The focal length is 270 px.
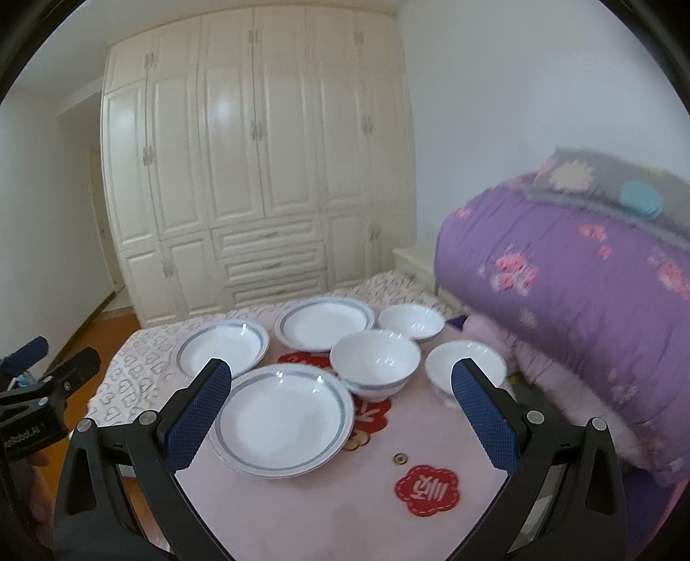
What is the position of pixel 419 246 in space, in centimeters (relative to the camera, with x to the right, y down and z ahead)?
(59.7, -28.3, 192.7)

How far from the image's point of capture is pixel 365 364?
0.401 metres

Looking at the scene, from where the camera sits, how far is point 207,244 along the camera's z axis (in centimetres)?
172.7

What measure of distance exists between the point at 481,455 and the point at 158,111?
7.386ft

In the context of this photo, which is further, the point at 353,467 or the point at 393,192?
the point at 393,192

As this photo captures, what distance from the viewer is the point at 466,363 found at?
98 mm

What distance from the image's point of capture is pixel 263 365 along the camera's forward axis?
45.1cm

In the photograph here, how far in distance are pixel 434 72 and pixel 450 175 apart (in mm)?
825

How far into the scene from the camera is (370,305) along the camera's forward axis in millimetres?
640

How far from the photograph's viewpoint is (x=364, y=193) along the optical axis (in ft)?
6.450

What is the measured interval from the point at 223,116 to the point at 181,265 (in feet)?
3.651

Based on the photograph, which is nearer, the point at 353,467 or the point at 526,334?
the point at 353,467

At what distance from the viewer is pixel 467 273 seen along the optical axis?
2.019ft

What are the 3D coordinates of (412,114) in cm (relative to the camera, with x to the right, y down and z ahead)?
(60.3, -142.0, 183.5)

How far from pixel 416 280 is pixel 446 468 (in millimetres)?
1406

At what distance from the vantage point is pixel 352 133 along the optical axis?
69.28 inches

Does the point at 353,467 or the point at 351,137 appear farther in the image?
the point at 351,137
